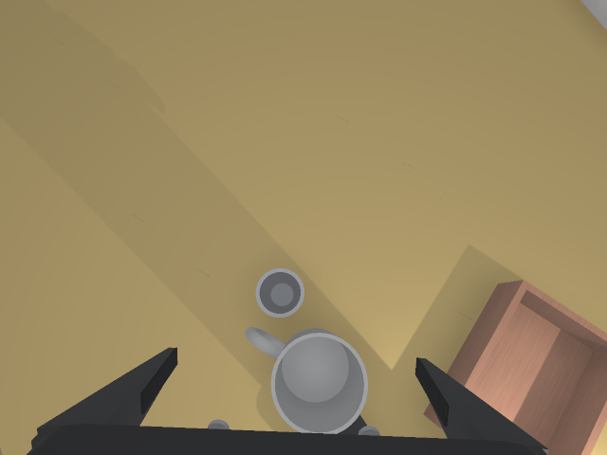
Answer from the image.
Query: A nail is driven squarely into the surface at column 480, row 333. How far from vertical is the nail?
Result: 90 deg
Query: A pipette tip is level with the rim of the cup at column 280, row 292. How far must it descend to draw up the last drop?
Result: 1.4 in
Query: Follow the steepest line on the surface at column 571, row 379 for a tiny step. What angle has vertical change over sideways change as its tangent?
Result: 0 deg
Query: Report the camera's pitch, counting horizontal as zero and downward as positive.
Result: 77 deg
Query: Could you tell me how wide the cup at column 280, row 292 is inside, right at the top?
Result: 1.6 in
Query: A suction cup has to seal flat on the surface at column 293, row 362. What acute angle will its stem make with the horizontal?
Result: 90 deg
